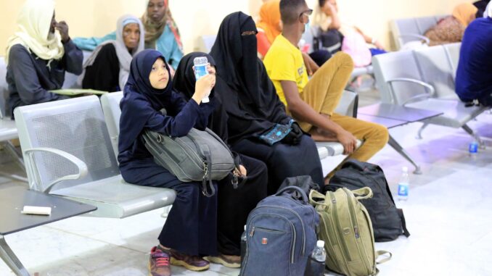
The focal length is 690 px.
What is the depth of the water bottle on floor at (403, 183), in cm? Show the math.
Opposite edges: (403, 166), (403, 200)
Physical span ≈ 21.1 cm
Span in pixels = 200 − 166 = 34 px
Distance from the camera = focal length × physical span / span in pixels = 690 × 21.1 / 34 = 428.2 cm
